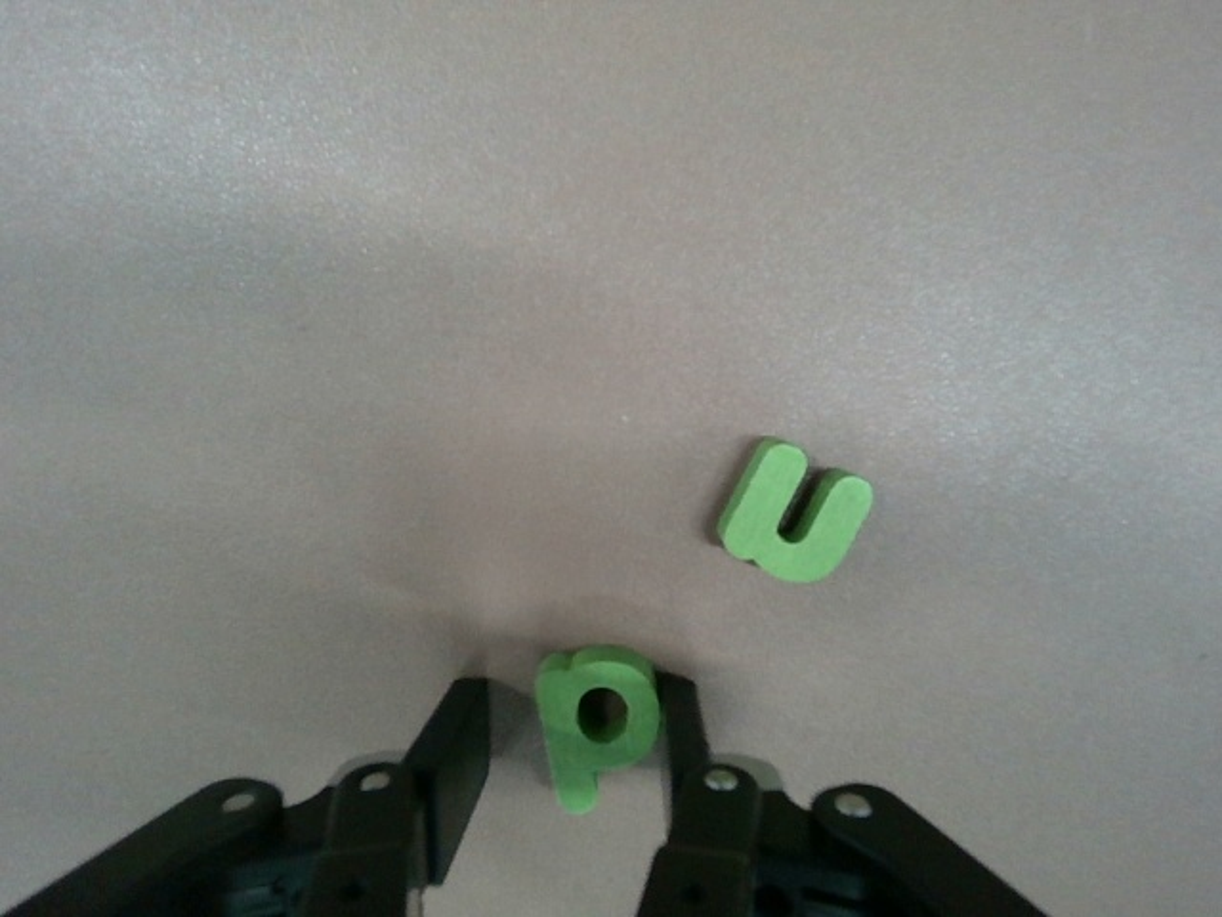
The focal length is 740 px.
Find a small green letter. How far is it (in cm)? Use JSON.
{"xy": [596, 696], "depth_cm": 15.3}
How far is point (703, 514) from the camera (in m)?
0.149
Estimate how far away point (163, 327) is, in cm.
14.3
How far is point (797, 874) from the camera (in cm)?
10.5
